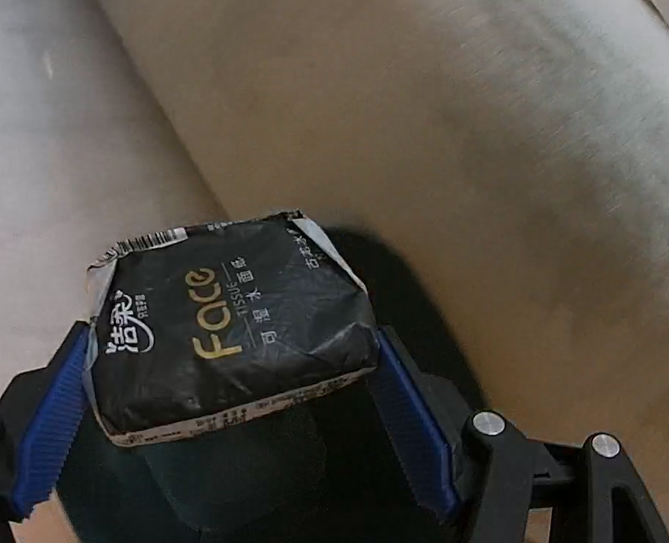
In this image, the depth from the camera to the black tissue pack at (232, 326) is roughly 10.7 cm.
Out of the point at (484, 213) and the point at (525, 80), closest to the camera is the point at (525, 80).
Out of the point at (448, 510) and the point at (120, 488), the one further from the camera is the point at (120, 488).
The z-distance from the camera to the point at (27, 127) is 47.7 cm.
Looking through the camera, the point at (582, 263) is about 17.0 cm away.
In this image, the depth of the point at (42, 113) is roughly 49.1 cm.
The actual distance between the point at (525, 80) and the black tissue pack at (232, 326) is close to 15.3 cm.
